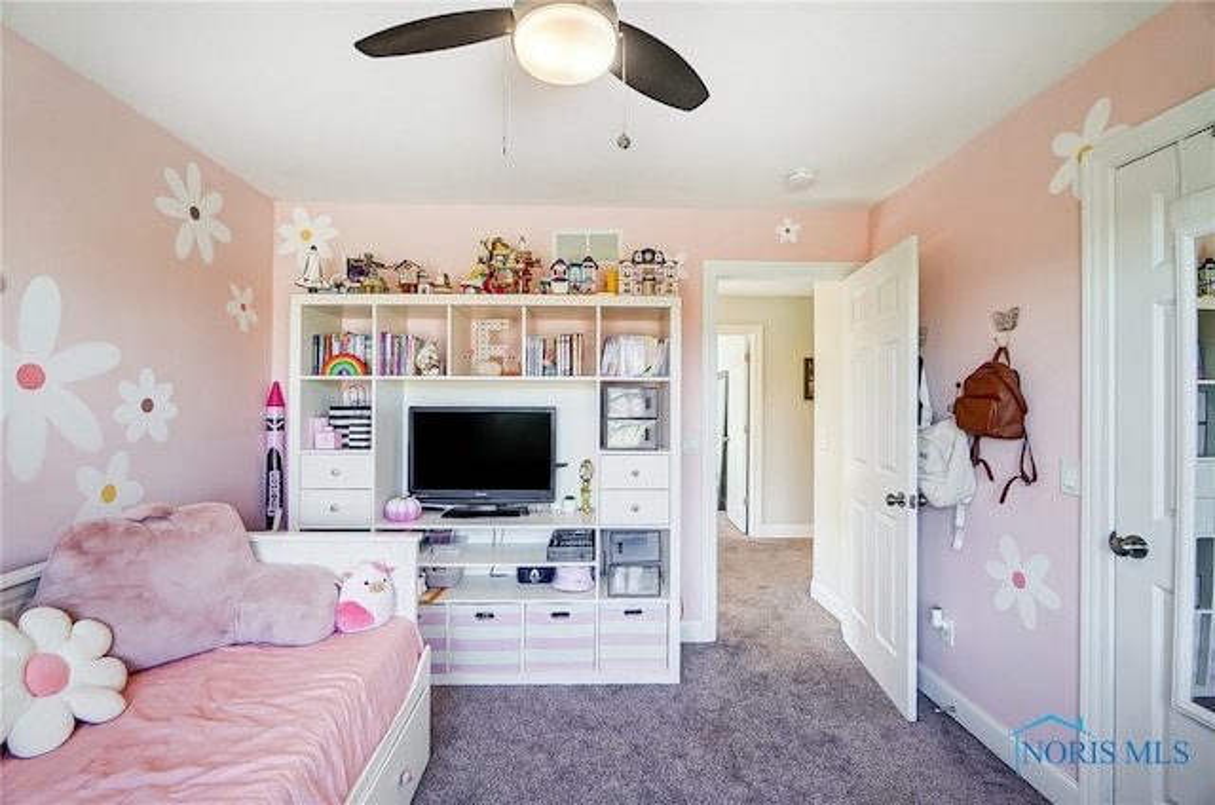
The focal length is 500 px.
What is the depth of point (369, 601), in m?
1.741
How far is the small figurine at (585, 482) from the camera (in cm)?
268.2
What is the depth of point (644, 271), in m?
2.453
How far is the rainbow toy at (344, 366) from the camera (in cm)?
241.6
